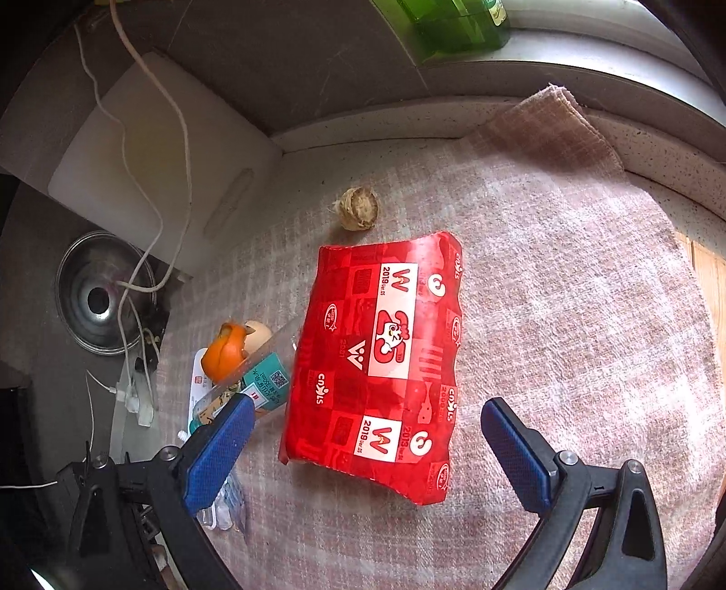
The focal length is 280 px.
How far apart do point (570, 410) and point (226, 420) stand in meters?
0.15

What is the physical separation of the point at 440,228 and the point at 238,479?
29.8 centimetres

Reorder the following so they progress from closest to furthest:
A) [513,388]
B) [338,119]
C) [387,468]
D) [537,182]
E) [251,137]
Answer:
[387,468], [513,388], [537,182], [338,119], [251,137]

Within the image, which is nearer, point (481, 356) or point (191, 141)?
point (481, 356)

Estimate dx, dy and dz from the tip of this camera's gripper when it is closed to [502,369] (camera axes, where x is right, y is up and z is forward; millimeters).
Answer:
(72, 7, 8)

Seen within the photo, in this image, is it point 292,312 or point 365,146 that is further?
point 365,146

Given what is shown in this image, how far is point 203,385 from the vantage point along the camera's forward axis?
0.27m

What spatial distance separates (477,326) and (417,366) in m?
0.06

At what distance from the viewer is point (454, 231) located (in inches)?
7.34

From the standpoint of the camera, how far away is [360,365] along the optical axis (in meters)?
0.12

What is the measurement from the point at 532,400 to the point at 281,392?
0.16 m

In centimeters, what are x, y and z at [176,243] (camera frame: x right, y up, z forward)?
(-30.4, 11.4, 36.6)

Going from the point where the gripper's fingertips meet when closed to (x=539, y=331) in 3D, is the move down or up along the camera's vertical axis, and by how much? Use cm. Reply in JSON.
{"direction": "up", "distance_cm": 2.7}

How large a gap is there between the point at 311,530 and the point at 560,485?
18.6cm

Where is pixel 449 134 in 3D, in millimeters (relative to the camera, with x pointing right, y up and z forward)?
(84, 184, 234)

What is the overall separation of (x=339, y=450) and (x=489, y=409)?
0.07 metres

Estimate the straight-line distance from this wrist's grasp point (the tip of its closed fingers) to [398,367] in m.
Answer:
0.02

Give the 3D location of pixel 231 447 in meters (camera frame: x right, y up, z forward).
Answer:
(-0.047, -0.046, 0.083)

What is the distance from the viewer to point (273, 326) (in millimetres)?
264

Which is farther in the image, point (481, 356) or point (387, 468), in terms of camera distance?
point (481, 356)

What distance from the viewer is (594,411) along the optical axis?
0.10 m

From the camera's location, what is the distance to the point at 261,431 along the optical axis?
9.11 inches

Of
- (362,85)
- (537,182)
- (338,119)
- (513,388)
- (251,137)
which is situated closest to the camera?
(513,388)

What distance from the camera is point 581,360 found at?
0.11m

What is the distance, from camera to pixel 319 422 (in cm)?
12.3

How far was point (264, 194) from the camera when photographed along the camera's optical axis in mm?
399

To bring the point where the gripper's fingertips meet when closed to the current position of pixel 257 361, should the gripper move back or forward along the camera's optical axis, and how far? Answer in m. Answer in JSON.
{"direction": "forward", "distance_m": 0.055}
